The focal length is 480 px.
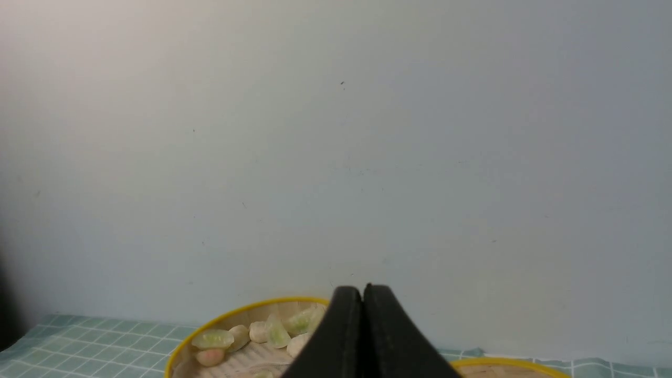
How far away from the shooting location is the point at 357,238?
71.8 cm

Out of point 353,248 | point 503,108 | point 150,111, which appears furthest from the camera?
point 150,111

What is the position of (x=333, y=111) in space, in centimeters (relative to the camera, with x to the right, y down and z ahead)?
(-1.8, -12.1, 67.1)

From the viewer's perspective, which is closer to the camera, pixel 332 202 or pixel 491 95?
pixel 491 95

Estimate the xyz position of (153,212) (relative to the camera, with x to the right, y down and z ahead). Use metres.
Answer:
(-0.351, 0.028, 0.867)

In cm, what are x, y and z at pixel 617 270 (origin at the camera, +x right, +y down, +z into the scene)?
(33.4, 8.9, 58.9)

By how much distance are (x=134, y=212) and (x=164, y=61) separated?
0.295 metres

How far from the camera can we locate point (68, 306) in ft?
3.457

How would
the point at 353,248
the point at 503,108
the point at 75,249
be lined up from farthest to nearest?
the point at 75,249 > the point at 353,248 > the point at 503,108

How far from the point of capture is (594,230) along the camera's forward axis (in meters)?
0.586

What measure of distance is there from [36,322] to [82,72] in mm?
646

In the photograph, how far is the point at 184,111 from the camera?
770mm

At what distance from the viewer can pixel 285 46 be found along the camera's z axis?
669mm

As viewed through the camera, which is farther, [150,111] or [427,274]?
[150,111]

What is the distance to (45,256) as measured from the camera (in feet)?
3.382

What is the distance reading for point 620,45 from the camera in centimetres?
51.8

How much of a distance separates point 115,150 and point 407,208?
54.0cm

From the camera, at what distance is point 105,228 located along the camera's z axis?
3.045 ft

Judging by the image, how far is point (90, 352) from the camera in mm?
887

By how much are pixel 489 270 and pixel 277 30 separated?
0.443m

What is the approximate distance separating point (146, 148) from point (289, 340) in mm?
410

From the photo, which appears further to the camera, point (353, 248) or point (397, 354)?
point (353, 248)

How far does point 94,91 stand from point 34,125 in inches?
7.32
